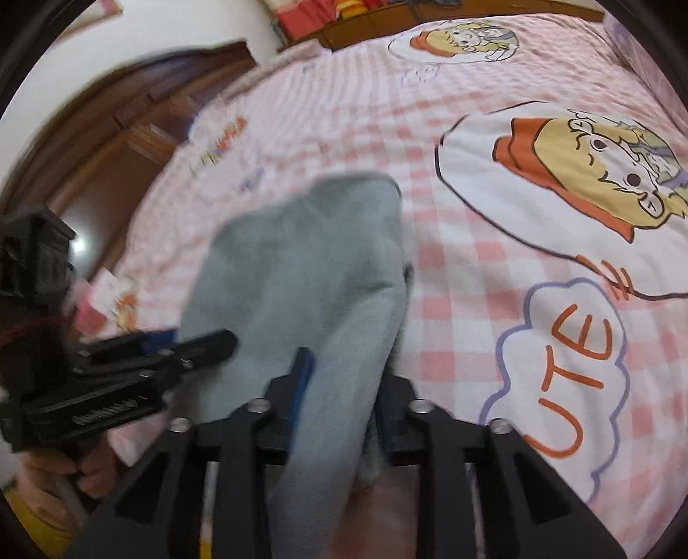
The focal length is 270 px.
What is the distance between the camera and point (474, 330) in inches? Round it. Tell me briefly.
About 5in from the camera.
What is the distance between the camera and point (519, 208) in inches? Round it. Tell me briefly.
About 6in from the camera.
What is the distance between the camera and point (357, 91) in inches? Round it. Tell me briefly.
About 17in from the camera.
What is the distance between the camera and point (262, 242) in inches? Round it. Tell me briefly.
About 7in from the camera.
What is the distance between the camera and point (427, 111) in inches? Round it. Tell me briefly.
About 11in from the camera.
